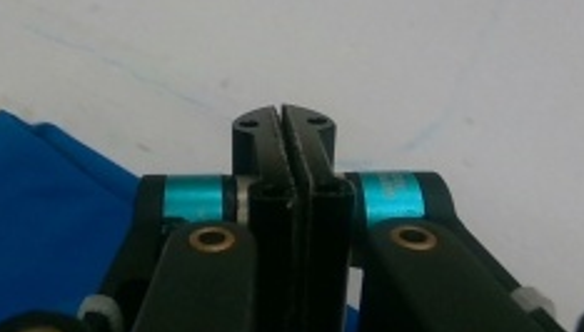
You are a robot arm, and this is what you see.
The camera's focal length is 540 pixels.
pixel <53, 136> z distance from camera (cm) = 19.4
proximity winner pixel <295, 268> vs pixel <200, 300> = pixel <200, 300>
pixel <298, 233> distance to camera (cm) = 9.0
